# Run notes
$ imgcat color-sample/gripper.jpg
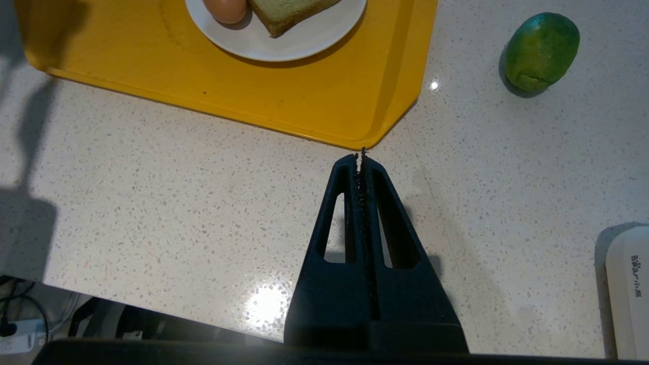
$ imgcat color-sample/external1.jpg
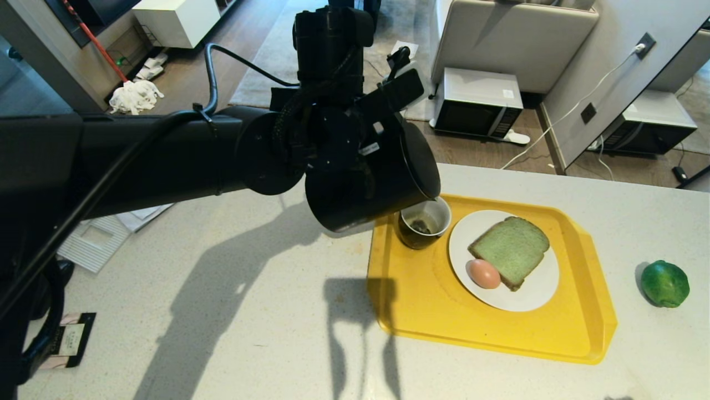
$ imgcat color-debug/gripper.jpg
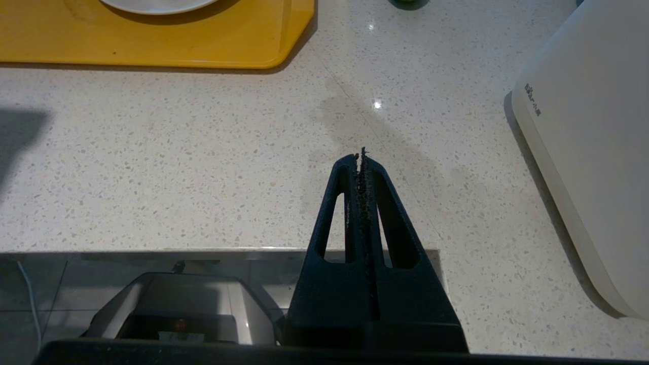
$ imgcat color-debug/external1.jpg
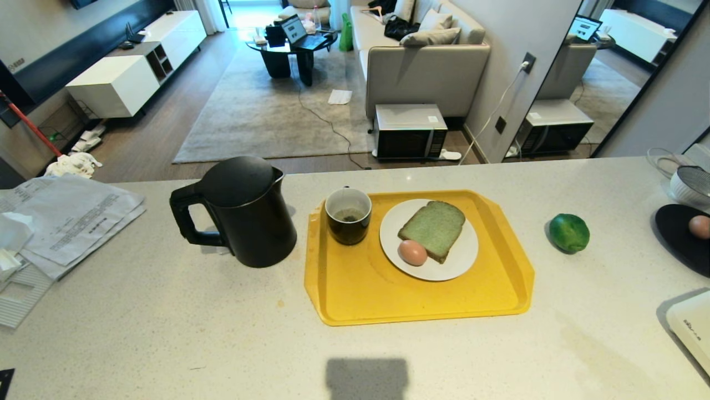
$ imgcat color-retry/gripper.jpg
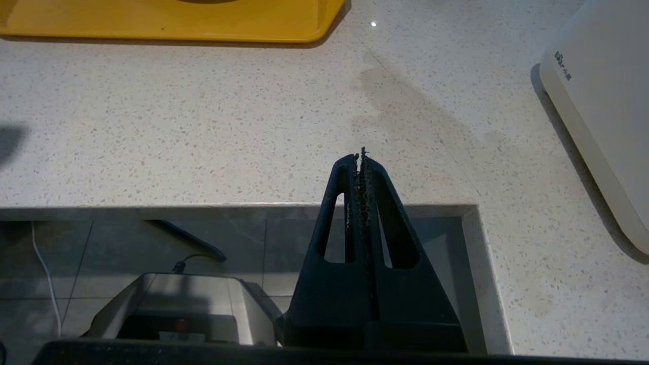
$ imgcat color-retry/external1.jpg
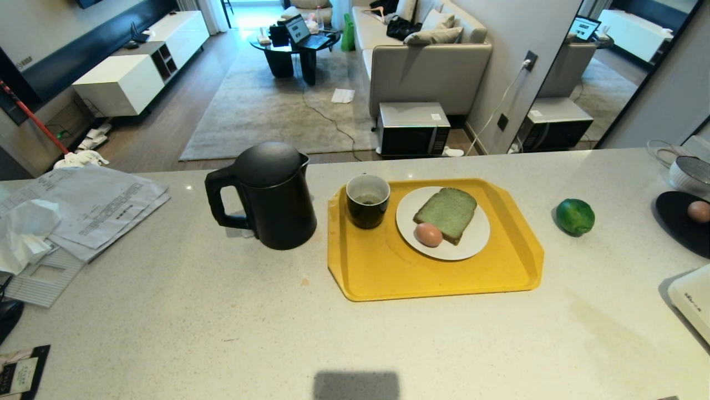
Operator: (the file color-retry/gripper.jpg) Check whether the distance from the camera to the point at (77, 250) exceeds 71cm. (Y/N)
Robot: Y.
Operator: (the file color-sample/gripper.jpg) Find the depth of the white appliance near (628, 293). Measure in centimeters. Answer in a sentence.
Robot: In camera coordinates, the white appliance near (628, 293) has a depth of 26.6cm.
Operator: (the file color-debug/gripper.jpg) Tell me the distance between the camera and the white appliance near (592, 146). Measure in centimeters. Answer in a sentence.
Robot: The camera sees the white appliance near (592, 146) at a depth of 23.1cm.
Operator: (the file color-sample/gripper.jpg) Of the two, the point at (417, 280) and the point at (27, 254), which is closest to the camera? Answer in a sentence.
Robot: Depth-wise, of the point at (417, 280) and the point at (27, 254), the nearer is the point at (417, 280).
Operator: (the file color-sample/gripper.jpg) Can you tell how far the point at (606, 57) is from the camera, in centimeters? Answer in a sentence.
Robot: The photo places the point at (606, 57) at a depth of 36.3cm.
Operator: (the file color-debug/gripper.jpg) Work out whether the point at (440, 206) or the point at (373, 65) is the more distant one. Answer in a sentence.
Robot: For the point at (440, 206) versus the point at (373, 65), the deeper object is the point at (373, 65).
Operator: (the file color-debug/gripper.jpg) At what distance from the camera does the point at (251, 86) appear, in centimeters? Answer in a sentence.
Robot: The point at (251, 86) sits 34.3cm from the camera.
